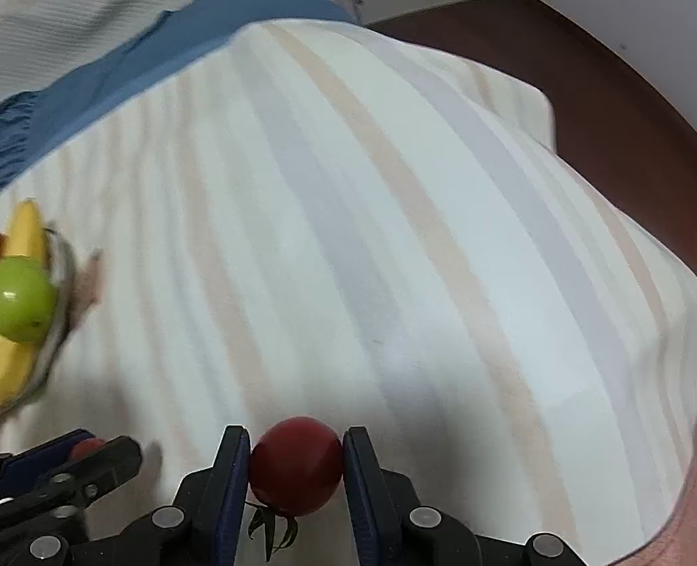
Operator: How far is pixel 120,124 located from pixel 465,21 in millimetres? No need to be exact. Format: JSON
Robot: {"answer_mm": 1697}
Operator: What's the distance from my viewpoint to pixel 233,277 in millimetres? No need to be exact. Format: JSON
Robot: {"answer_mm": 184}
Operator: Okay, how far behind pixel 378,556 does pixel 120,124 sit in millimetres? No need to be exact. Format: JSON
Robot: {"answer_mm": 254}
